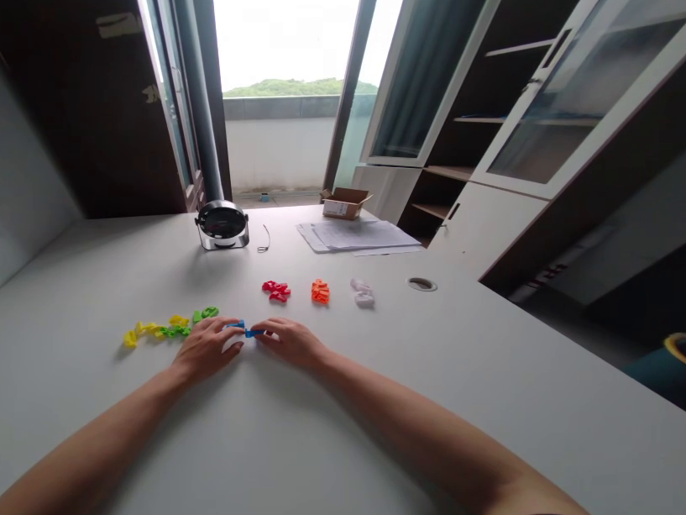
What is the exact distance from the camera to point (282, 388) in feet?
1.296

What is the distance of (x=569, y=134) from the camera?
2.388 metres

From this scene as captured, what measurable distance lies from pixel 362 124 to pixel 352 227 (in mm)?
1491

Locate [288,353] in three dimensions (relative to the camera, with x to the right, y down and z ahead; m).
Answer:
(-0.087, 0.213, 0.423)

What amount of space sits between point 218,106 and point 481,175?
1.601 metres

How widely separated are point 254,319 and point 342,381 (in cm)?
23.1

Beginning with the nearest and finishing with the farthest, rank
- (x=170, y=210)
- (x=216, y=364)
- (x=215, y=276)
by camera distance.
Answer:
1. (x=216, y=364)
2. (x=215, y=276)
3. (x=170, y=210)

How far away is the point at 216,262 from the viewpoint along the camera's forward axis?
0.688 meters

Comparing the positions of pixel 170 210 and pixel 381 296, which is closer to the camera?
pixel 381 296

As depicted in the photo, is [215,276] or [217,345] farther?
[215,276]

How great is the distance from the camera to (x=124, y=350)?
37.9cm

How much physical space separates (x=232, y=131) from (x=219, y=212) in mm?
2395

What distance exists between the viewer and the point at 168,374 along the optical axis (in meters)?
0.319

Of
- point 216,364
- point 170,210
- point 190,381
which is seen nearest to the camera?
point 190,381

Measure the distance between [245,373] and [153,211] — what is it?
0.968 meters

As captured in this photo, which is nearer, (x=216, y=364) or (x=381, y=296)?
(x=216, y=364)

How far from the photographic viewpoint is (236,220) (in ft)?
2.315

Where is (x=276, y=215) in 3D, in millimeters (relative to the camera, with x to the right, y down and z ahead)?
(-263, -224, 1035)

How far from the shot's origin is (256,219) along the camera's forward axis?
3.210 feet

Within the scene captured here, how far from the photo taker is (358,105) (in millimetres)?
1992

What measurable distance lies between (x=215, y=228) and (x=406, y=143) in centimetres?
187.1

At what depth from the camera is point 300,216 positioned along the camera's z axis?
1064 millimetres

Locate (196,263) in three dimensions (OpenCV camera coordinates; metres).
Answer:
(-0.407, 0.020, 0.663)
